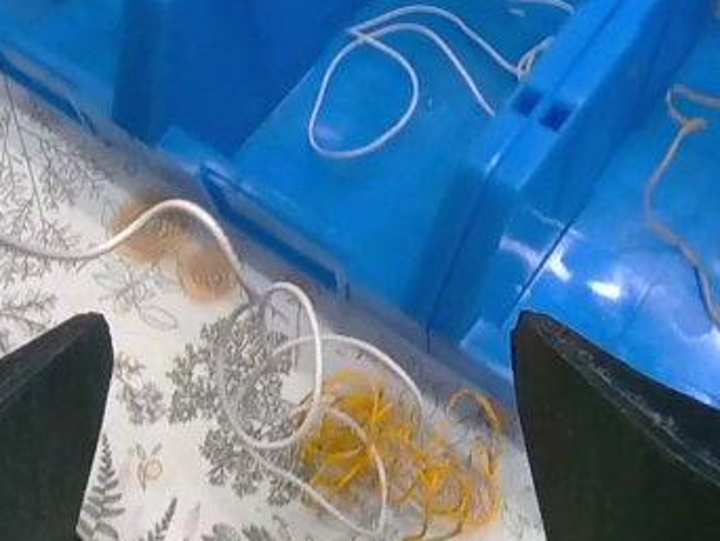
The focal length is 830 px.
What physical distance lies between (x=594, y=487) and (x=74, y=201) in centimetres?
34.5

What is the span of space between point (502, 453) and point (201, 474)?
0.401ft

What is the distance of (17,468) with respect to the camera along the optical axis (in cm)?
10.4

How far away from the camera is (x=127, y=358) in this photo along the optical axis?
365 mm

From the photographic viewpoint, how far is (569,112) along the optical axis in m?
0.268

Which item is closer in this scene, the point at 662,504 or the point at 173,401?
the point at 662,504

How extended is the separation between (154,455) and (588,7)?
0.799 ft

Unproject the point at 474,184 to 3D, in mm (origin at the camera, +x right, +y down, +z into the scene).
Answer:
(36, -28, 265)

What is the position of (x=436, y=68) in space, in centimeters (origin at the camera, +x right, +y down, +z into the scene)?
(3.8, -10.1, 41.2)

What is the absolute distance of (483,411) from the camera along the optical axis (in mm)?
343

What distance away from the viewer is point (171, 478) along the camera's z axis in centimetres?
34.1

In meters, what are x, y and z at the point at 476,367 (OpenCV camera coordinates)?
(0.042, 0.035, 0.304)

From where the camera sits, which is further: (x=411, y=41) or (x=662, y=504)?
(x=411, y=41)

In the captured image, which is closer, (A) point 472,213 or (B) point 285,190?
(A) point 472,213

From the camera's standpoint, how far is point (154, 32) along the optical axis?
31.3 centimetres

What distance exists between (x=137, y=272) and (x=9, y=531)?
0.289m

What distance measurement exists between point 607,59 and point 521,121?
0.124ft

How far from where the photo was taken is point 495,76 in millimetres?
408

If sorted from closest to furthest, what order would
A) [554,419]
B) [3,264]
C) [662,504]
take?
[662,504] → [554,419] → [3,264]

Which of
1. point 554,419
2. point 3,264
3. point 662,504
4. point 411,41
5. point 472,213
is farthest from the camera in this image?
point 411,41

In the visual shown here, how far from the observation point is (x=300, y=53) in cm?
40.3

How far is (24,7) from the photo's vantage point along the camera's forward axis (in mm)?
433

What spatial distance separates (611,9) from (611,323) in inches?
5.16
